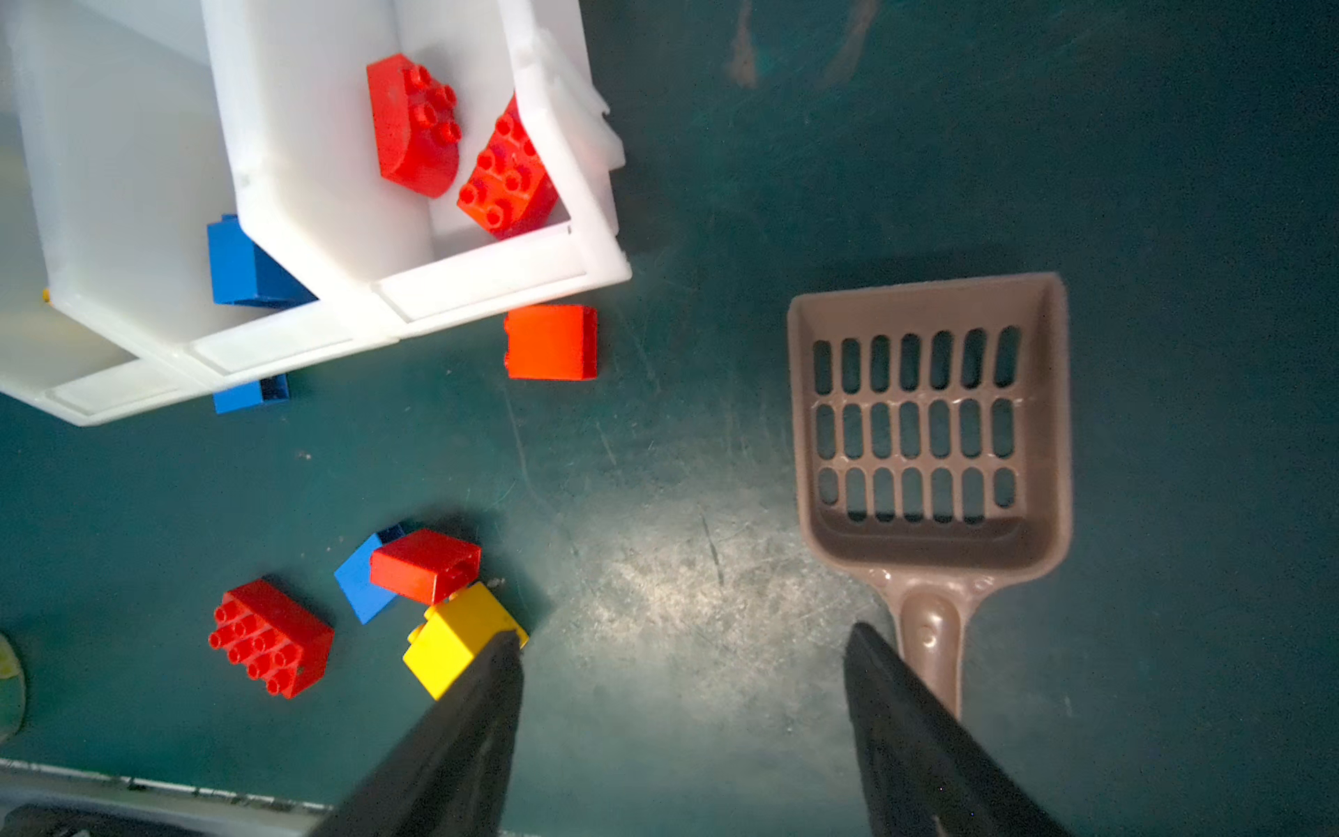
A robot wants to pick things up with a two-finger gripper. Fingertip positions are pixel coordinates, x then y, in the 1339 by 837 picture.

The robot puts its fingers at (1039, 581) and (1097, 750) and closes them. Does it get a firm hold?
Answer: No

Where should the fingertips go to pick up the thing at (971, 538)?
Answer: [[771, 483], [847, 483]]

